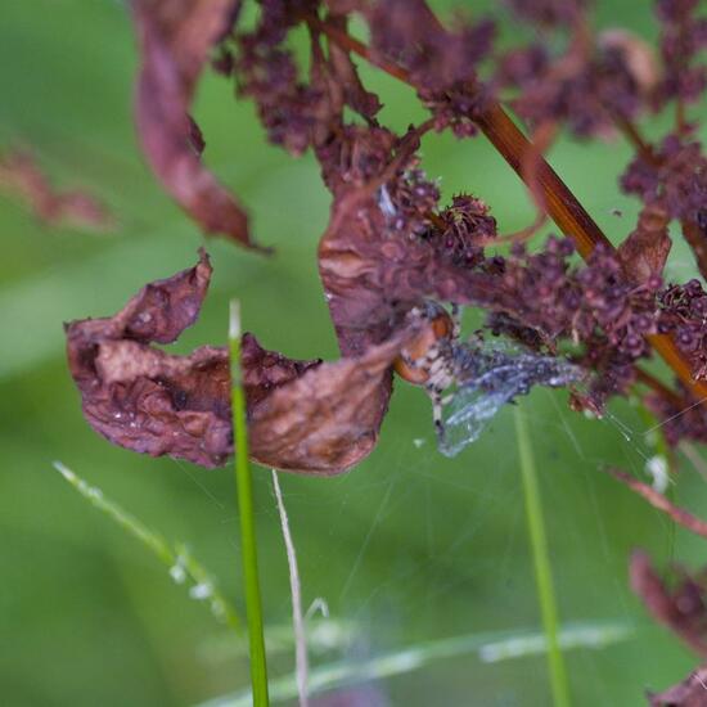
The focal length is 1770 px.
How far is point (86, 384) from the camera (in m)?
0.208
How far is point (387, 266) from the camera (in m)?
0.200
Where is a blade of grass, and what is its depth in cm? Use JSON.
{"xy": [160, 550], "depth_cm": 23.4}
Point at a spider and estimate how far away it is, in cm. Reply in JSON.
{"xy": [432, 355], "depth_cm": 21.2}
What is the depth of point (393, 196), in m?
0.200
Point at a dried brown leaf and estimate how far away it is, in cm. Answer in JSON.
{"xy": [201, 387], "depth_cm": 21.0}
